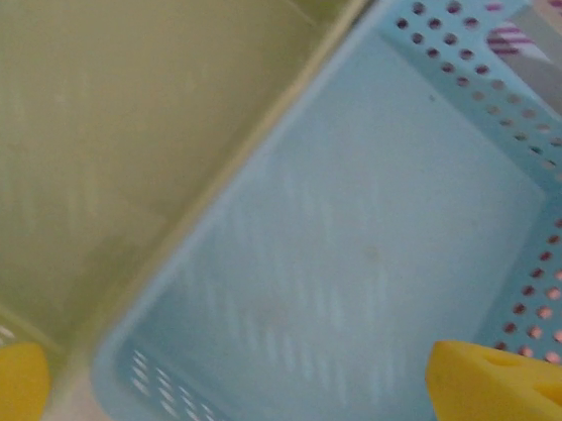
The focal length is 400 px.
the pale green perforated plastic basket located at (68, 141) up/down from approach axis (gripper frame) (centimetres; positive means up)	1.0
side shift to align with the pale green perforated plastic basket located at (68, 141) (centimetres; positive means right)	-9.6
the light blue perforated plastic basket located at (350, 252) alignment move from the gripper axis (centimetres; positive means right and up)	7.6, -6.4
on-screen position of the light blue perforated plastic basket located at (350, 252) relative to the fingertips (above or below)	above
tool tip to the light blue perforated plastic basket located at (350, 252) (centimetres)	18.1
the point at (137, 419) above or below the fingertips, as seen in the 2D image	below
